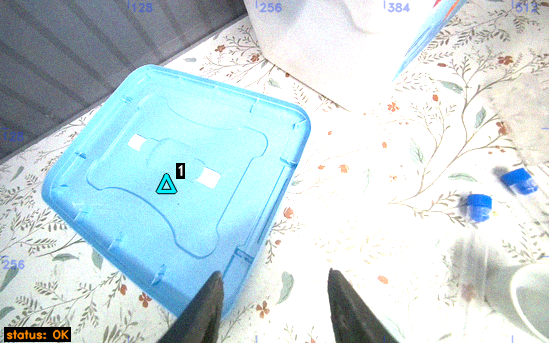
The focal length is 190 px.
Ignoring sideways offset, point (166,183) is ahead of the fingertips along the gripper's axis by 155 mm.
